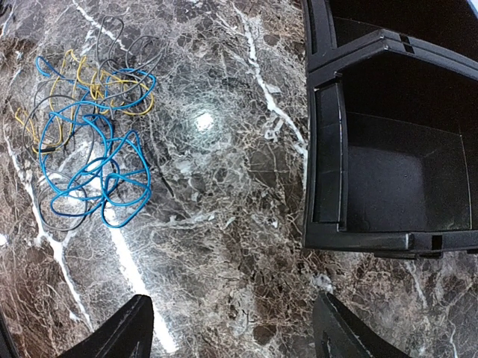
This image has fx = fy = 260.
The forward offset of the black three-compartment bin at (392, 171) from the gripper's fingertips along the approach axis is 0.099m.
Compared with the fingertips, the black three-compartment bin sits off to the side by 0.126m right.
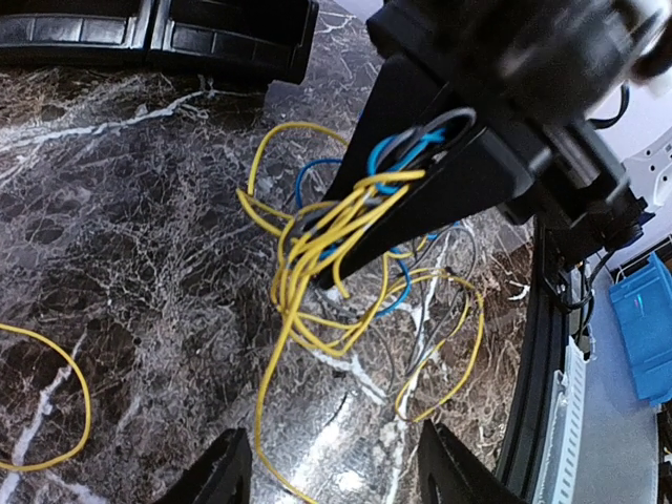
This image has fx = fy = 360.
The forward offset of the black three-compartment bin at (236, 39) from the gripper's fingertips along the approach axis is 0.190m.
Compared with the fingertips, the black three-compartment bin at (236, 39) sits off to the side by 0.065m left.
